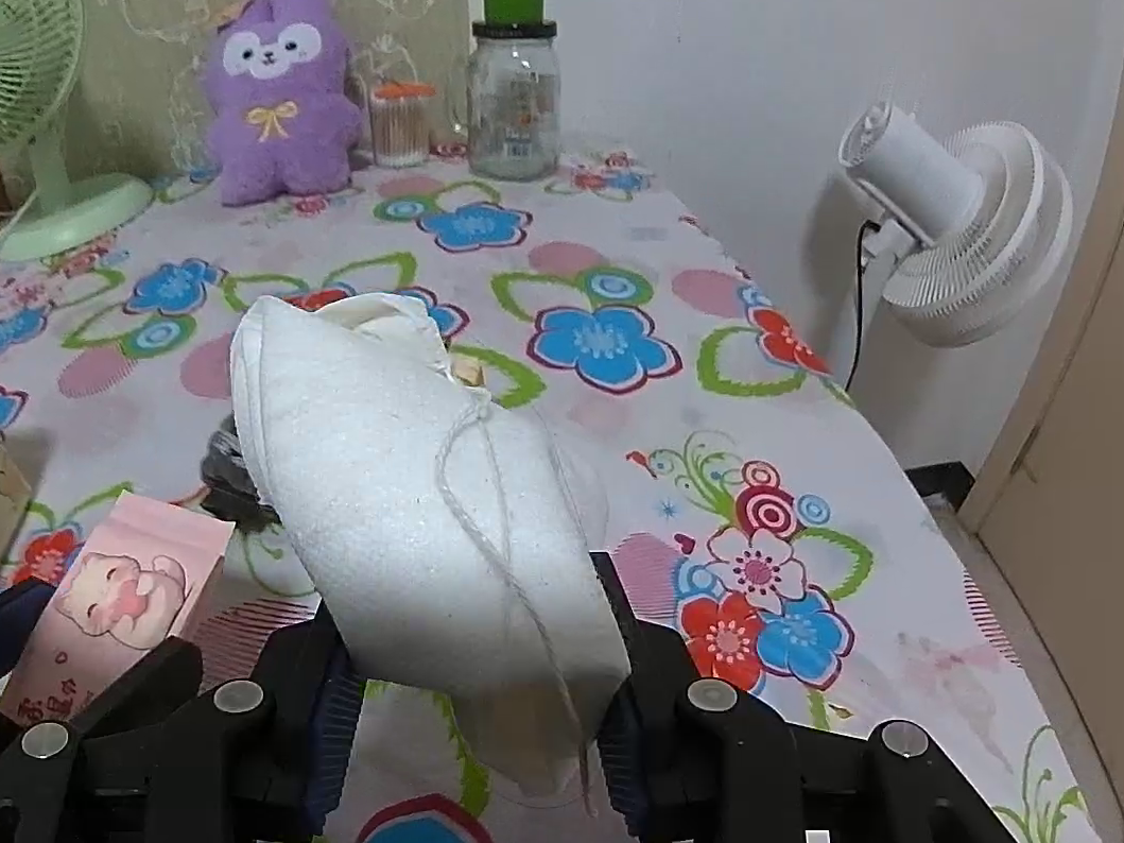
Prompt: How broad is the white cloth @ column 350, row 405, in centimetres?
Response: 4.1 centimetres, roughly.

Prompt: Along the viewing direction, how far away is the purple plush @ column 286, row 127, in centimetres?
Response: About 50.0 centimetres.

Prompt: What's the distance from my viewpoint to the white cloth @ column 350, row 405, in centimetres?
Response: Depth: 9.7 centimetres.

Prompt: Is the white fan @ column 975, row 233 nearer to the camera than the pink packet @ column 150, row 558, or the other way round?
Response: Going with the pink packet.

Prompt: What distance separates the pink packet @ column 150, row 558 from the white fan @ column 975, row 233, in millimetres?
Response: 734 millimetres or so.

